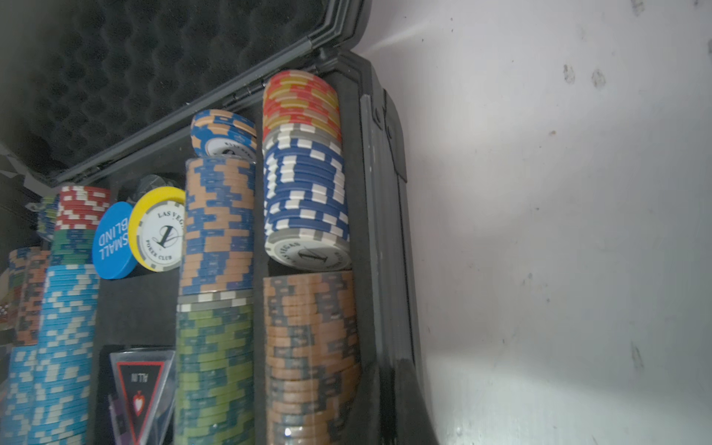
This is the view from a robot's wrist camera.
Operator: Order point x=390, y=365 and point x=204, y=198 by distance to the camera: which is closest? Tell me briefly.
Robot: Point x=390, y=365, it seems.
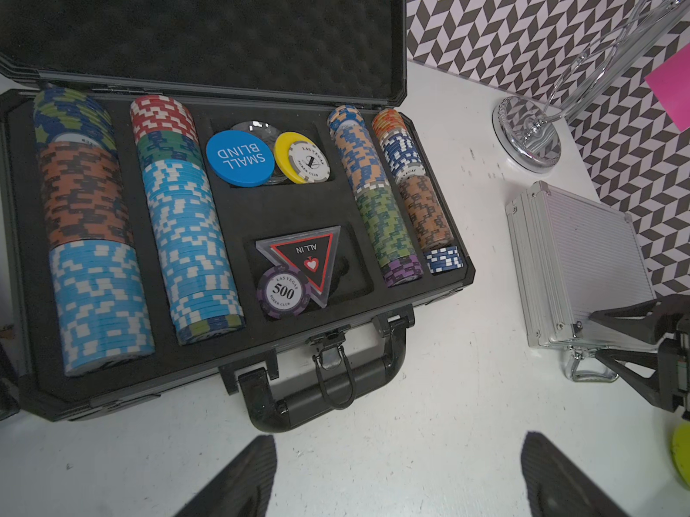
Operator: Order point x=610, y=392 and point x=123, y=48 by distance to the camera: which is closest? Tell me briefly.
Robot: Point x=123, y=48, it seems.
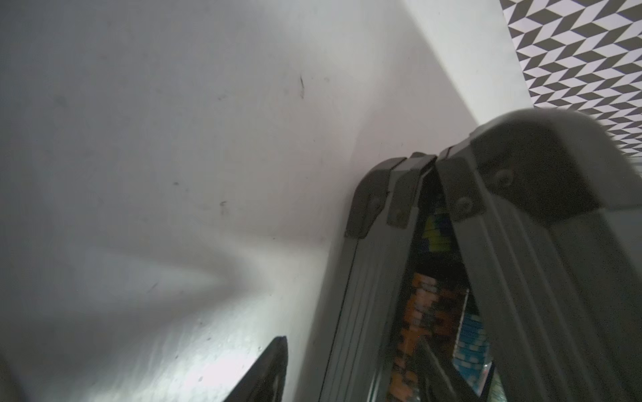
Operator: Order point x=206, y=380 and point x=125, y=305 by distance to the camera: which is closest? Tell me briefly.
Robot: Point x=125, y=305, it seems.
